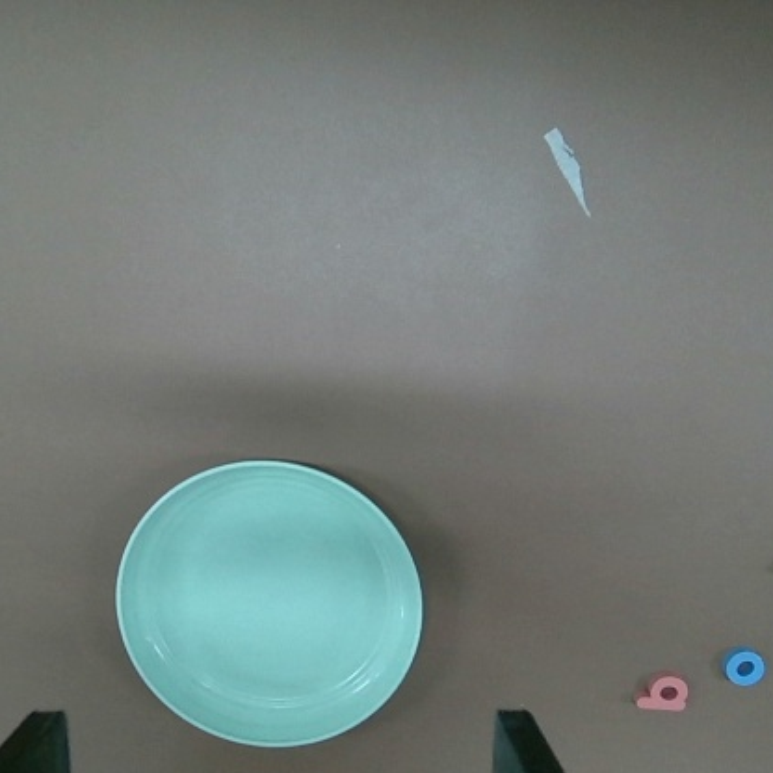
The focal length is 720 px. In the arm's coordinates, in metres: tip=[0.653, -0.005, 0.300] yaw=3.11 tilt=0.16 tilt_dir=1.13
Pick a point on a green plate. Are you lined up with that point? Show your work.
Green plate: pixel (272, 593)
Where the gripper would land: (343, 438)
Gap right in the image ≈ -0.049 m
Gap up in the image ≈ -0.105 m
Image right, in the arm's axes = (cos(yaw), sin(yaw)) = (cos(3.11), sin(3.11)) = (-1.000, 0.032)
Image up, in the arm's axes = (-sin(yaw), cos(yaw)) = (-0.032, -1.000)
Move = gap right * image right + gap up * image up = -0.049 * (-1.000, 0.032) + (-0.105) * (-0.032, -1.000) = (0.052, 0.103) m
Target = tip + move = (0.653, -0.005) + (0.052, 0.103) = (0.705, 0.098) m
Distance to move = sqrt(0.052^2 + 0.103^2) = 0.115 m
Lined up (within 0.02 m)? 0.115 >= 0.02, so no
